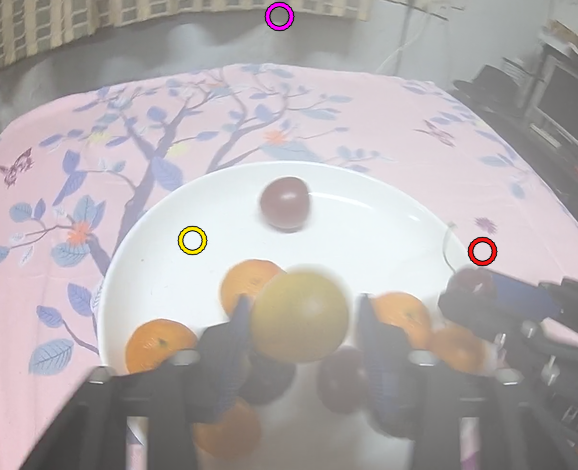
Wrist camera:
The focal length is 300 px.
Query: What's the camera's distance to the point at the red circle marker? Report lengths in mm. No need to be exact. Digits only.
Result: 245
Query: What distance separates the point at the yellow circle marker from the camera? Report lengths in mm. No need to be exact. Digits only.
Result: 215
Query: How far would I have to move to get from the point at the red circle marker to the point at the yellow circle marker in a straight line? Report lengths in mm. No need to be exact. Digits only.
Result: 265
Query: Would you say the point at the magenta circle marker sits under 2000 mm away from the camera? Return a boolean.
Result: true
